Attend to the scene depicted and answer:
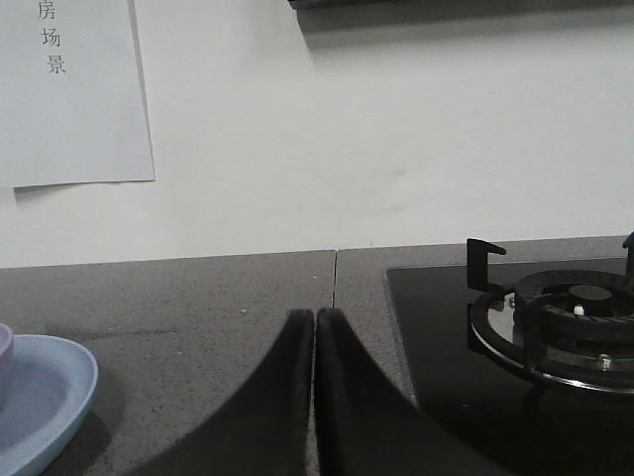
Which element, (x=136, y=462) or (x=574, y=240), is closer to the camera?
(x=136, y=462)

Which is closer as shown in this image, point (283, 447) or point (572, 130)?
point (283, 447)

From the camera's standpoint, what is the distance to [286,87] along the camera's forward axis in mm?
614

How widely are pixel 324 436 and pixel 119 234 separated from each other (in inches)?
25.70

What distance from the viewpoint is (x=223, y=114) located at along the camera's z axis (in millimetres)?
626

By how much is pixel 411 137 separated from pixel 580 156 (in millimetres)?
213

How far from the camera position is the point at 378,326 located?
442 millimetres

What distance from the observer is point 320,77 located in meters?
0.61

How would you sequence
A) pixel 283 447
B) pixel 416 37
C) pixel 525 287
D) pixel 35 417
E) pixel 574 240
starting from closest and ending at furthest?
1. pixel 283 447
2. pixel 35 417
3. pixel 525 287
4. pixel 416 37
5. pixel 574 240

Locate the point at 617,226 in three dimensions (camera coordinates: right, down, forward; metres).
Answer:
(0.389, -0.005, 0.641)

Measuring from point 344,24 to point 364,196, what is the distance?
0.708 ft

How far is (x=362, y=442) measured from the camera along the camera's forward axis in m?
0.06

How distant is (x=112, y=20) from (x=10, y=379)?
435 millimetres

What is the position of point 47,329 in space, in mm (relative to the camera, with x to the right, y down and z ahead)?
(-270, 98, 485)

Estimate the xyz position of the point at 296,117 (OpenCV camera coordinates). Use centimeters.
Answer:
(-2.9, -14.4, 62.2)

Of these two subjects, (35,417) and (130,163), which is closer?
(35,417)

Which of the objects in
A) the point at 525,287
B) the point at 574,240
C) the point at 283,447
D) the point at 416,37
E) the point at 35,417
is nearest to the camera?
the point at 283,447

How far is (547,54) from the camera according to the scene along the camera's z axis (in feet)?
1.94

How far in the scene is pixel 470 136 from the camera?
619mm

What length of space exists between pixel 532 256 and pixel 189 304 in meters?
0.40

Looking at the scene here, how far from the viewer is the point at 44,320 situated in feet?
1.67

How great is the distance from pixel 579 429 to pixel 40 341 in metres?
0.39

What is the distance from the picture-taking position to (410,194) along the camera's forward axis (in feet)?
2.11
